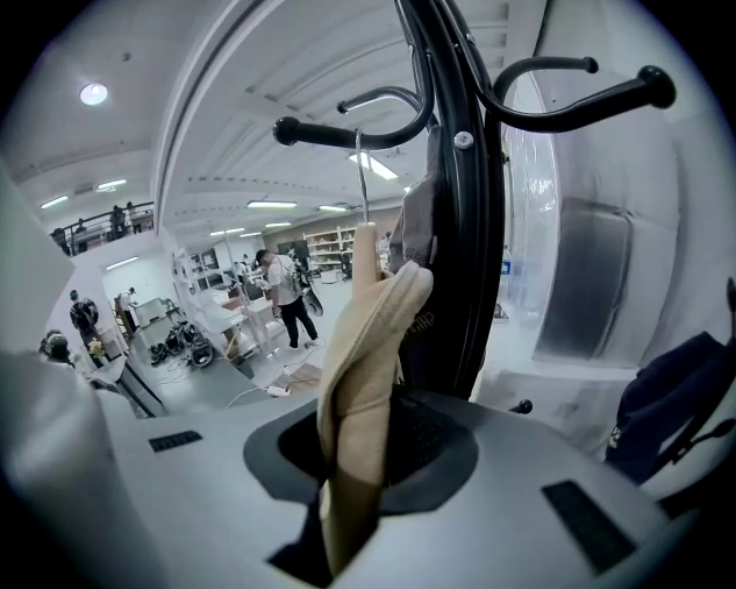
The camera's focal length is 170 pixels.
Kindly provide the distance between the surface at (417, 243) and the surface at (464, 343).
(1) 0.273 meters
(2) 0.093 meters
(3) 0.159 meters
(2) 0.093 meters
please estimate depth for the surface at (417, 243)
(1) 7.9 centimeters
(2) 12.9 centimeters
(2) 12.9 centimeters
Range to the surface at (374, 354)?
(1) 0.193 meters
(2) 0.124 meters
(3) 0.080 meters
(3) 0.080 meters
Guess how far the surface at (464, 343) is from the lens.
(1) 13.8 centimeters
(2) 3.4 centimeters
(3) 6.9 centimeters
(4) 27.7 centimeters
(1) 13.8 centimeters
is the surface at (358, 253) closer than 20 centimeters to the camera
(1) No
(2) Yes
(2) Yes
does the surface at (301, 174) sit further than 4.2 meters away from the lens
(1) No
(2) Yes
(1) No
